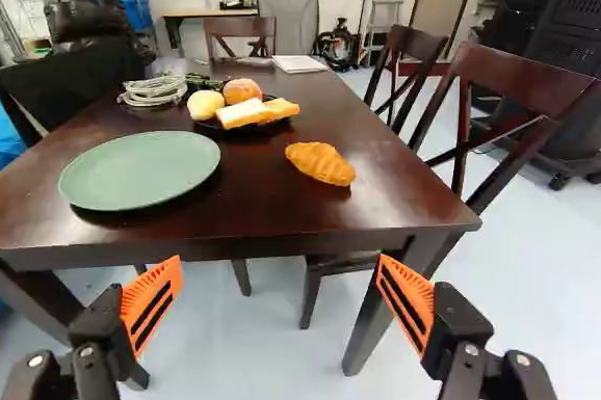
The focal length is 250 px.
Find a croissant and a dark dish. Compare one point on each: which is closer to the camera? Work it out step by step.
Croissant: pixel (321, 162), depth ≈ 40.4 cm
Dark dish: pixel (265, 127), depth ≈ 58.3 cm
Comparison: 40.4 < 58.3
Answer: croissant
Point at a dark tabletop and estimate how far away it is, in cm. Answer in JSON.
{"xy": [247, 203], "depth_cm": 37.5}
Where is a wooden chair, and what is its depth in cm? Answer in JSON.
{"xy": [524, 82], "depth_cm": 51.6}
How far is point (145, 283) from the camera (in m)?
0.141
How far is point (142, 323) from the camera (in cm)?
13.1
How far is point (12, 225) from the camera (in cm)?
33.6
